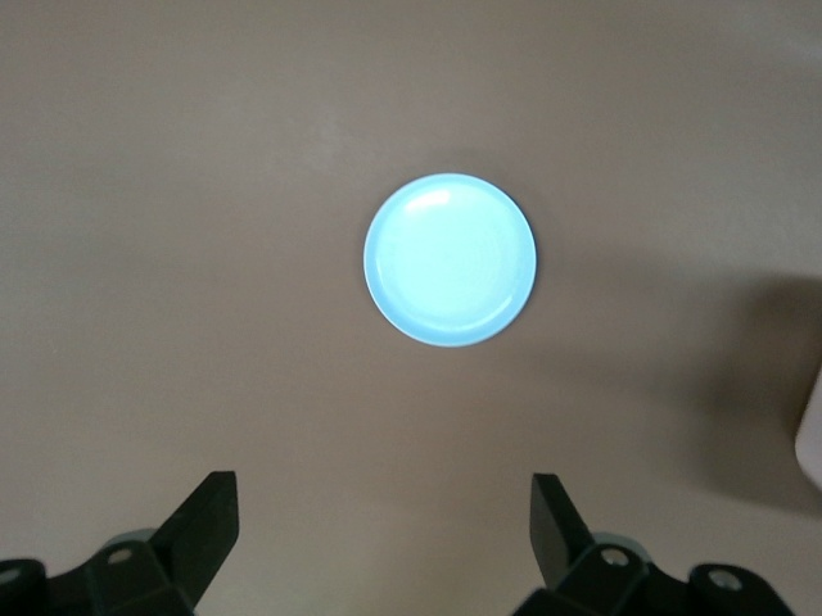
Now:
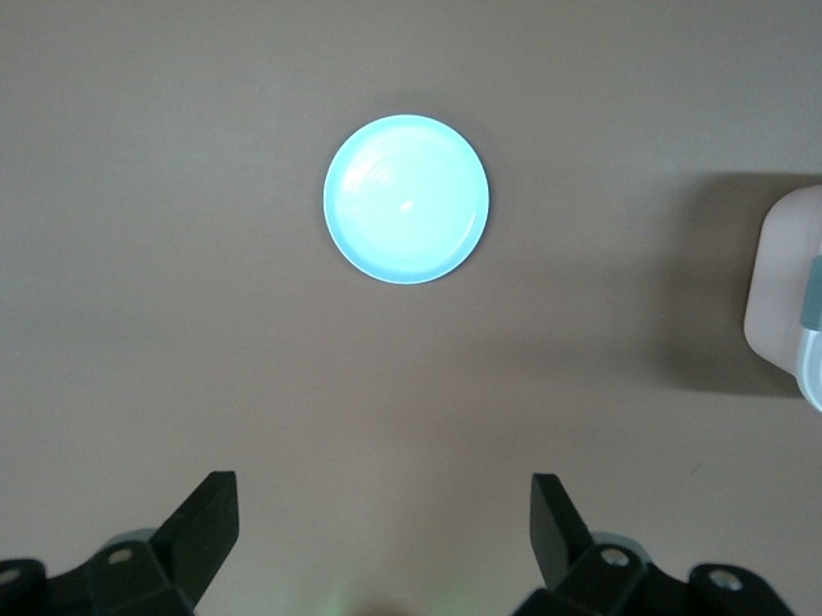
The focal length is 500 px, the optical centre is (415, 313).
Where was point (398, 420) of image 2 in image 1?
[412, 476]
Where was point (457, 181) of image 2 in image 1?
[505, 247]
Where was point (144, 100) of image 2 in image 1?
[202, 127]
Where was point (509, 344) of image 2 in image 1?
[536, 419]
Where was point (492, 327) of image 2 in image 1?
[521, 399]
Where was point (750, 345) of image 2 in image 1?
[800, 463]
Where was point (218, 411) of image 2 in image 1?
[236, 438]
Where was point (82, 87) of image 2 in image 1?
[146, 108]
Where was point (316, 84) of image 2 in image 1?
[373, 130]
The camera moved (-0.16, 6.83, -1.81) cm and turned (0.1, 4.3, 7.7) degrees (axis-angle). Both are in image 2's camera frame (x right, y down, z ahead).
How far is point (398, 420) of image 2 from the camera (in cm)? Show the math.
Match in image 1: (412, 476)
Lens distortion: small
Corrected for the turn = (412, 476) rotated by (-0.1, -4.3, -7.7) degrees = (397, 479)
Shift in y = 479 - 420 = 59 px
Pixels from centre = 479 - 313 = 166 px
Depth = (focal length * move down - pixels from centre * move ahead) / shift = (500 * 6.83 - 166 * (-1.81)) / 59 = (3415 - (-300.46)) / 59 = 3715.46 / 59 = 63.0 cm
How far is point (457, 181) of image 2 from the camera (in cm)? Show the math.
Match in image 1: (505, 247)
Lens distortion: small
Corrected for the turn = (505, 247) rotated by (-0.1, -4.3, -7.7) degrees = (457, 240)
Shift in y = 240 - 181 = 59 px
Pixels from centre = 240 - 313 = -73 px
Depth = (focal length * move down - pixels from centre * move ahead) / shift = (500 * 6.83 - (-73) * (-1.81)) / 59 = (3415 - 132.13) / 59 = 3282.87 / 59 = 55.6 cm
